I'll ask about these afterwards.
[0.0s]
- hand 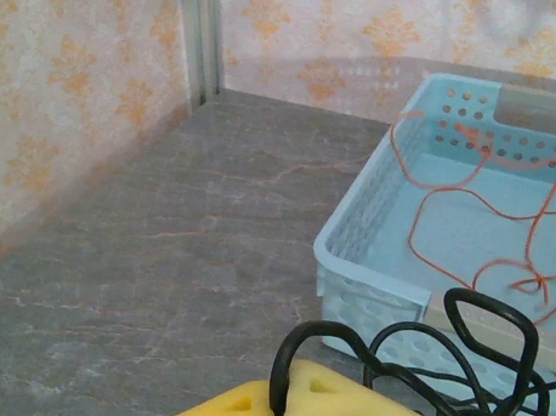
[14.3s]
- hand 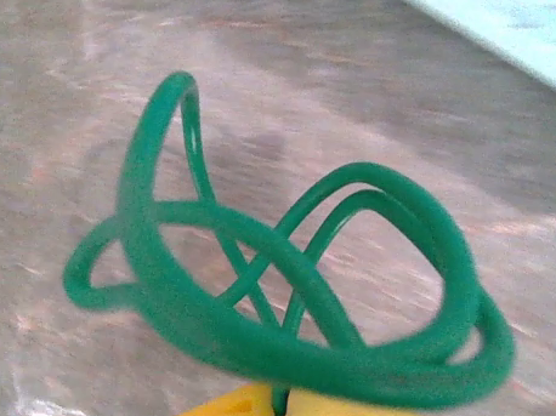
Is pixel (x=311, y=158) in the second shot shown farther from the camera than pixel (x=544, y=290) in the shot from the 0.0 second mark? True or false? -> False.
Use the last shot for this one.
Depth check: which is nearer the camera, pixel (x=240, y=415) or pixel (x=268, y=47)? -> Pixel (x=240, y=415).
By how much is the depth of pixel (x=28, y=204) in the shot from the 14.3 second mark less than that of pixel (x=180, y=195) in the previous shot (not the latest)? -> 302 millimeters.
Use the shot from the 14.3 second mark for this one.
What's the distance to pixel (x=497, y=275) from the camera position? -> 140 millimeters.
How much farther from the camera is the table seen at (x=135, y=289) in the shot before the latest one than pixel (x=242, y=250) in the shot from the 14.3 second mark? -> 207 millimeters.
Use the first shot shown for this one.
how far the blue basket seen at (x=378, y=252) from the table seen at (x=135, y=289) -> 183 millimeters.
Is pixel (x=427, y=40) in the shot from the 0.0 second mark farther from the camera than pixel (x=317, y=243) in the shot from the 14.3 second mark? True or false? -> True.
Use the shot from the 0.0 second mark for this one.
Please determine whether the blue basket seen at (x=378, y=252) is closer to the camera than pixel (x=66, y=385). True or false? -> False.
